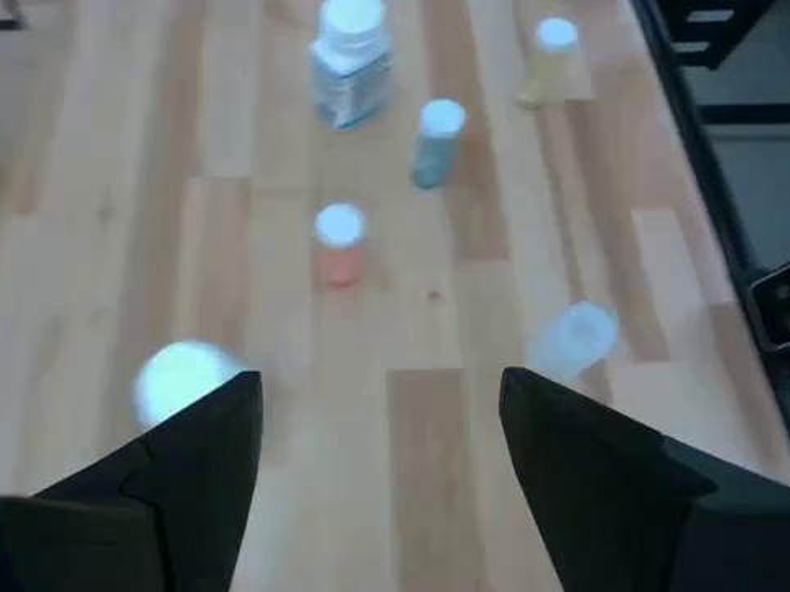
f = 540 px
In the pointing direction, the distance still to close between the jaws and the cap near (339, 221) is 0.198 meters.
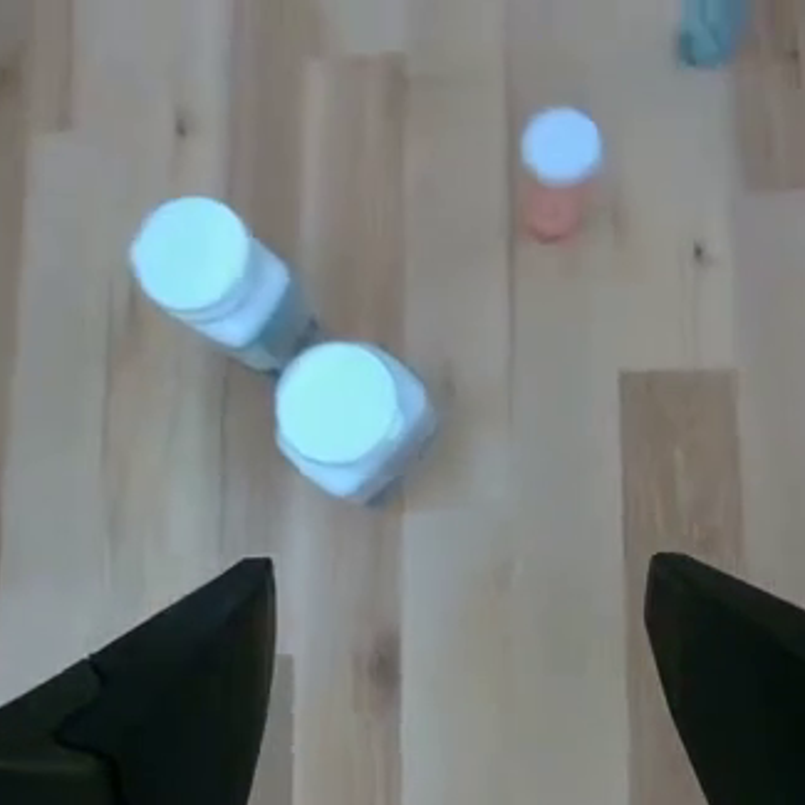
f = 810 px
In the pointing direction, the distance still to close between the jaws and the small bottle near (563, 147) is 0.200 meters.
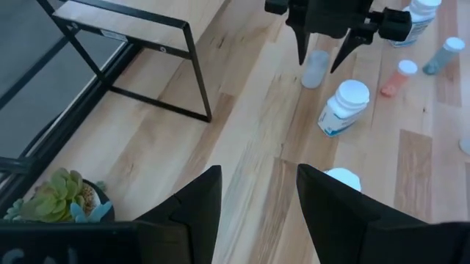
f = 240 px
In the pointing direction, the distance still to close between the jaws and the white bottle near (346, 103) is 0.204 meters.
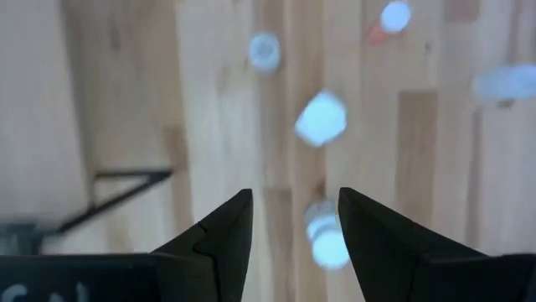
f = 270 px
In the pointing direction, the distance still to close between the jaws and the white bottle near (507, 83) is 0.181 meters.
